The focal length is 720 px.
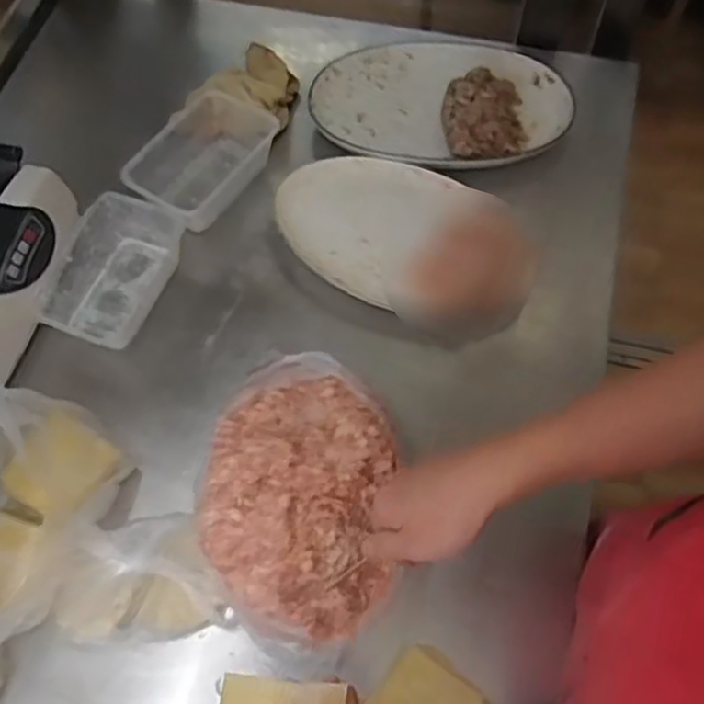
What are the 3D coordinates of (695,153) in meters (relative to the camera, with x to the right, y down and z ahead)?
(0.861, -0.499, 1.809)

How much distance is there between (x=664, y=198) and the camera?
1.75 metres

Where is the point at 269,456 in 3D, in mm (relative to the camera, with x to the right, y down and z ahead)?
(-68, 86, 596)

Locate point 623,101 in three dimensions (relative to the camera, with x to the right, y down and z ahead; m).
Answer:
(0.343, -0.317, 0.911)

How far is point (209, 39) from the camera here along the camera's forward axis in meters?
1.06

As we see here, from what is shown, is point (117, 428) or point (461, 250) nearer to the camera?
point (117, 428)

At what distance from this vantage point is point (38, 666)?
2.046ft

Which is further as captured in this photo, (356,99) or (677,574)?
(356,99)

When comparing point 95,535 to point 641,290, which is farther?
point 641,290

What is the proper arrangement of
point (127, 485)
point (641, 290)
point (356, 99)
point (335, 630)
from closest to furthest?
point (335, 630) → point (127, 485) → point (356, 99) → point (641, 290)

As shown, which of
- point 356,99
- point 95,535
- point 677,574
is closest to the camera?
point 677,574

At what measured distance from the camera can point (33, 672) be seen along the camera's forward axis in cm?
62.2

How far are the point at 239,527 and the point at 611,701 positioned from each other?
30.7 cm

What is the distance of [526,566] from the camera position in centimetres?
64.6

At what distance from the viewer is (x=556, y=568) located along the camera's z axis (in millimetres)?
655

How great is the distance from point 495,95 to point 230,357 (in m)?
0.44

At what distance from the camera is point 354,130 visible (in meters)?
0.88

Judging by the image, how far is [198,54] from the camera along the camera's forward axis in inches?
42.88

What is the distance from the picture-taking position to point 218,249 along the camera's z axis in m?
0.81

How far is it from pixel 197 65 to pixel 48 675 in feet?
2.84

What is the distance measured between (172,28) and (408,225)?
53.8cm

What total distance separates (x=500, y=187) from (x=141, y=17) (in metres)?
0.61

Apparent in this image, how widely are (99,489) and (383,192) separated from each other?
0.44 meters
